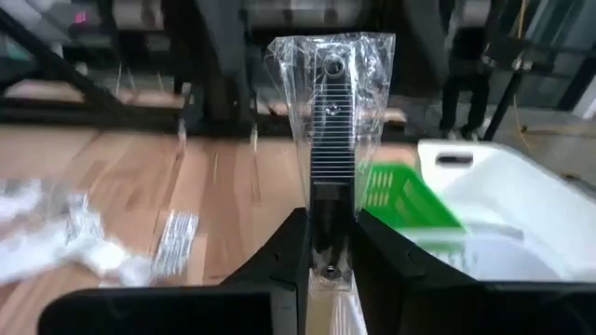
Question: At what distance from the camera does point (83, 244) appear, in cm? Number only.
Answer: 26.0

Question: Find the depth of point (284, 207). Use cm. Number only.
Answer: 35.6

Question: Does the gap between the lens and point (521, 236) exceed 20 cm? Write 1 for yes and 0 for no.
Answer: 1

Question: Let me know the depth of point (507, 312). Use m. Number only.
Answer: 0.035

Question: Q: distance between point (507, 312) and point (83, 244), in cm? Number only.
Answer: 31.6

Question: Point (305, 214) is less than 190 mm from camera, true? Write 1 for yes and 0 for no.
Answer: 1

